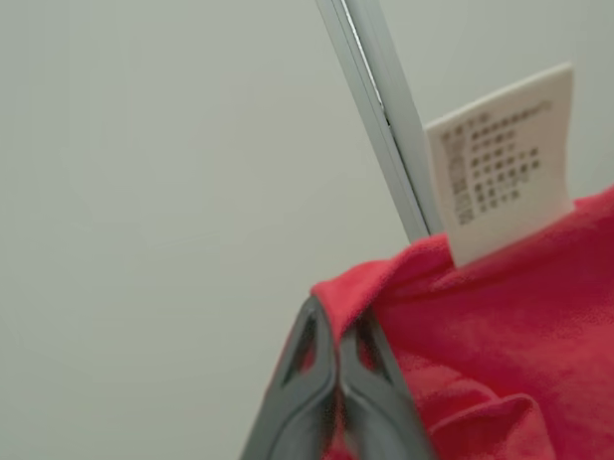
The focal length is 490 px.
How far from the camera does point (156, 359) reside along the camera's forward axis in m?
0.619

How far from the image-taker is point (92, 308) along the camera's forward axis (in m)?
0.602

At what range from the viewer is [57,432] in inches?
23.51

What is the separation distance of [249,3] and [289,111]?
0.136 m

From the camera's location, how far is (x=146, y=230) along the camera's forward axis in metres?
0.613

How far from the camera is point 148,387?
0.617m

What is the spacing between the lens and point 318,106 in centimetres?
65.0

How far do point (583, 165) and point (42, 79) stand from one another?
0.733 meters

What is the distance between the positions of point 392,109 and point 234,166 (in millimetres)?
228

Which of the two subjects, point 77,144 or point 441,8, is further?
point 441,8

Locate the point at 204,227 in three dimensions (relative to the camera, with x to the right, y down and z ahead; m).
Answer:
(-0.128, -0.003, 0.627)

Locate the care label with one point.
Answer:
(502,157)

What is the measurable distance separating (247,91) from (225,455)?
47.9 centimetres

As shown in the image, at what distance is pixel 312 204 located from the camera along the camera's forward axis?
2.141 feet

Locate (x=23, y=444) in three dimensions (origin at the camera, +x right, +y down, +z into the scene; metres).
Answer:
(-0.348, 0.264, 0.590)

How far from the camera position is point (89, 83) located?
59.2 cm
